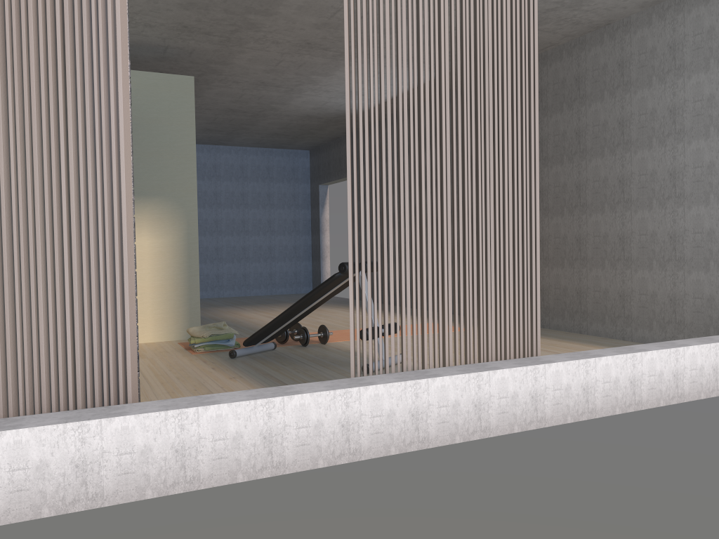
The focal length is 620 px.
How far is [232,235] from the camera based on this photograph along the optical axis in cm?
1144

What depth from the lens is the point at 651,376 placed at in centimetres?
335

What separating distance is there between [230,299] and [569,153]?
266 inches

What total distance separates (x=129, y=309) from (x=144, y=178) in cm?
368

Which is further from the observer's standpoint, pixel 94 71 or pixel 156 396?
pixel 156 396

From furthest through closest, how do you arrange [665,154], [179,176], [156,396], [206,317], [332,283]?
[206,317] → [179,176] → [665,154] → [332,283] → [156,396]

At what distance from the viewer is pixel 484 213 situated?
10.4 feet

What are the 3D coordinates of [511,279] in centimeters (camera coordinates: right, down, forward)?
(78, 5, 319)

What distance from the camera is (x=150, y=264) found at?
581 centimetres

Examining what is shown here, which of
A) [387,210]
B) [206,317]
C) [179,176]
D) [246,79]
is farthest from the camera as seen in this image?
[387,210]

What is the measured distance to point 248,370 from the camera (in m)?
4.35

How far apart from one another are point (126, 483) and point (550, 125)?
525cm

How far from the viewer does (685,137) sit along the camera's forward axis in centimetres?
483

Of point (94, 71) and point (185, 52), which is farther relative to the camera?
point (185, 52)

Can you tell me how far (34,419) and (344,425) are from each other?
115cm

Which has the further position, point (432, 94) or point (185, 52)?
point (185, 52)

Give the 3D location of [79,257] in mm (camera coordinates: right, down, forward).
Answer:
(-1050, -46, 2336)

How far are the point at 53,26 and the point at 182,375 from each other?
8.35 feet

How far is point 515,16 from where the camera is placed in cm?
316

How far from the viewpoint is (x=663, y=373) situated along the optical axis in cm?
339

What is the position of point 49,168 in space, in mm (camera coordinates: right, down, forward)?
(-1135, -369, 2280)

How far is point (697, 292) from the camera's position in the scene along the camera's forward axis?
478 cm

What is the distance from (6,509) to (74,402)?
0.42m
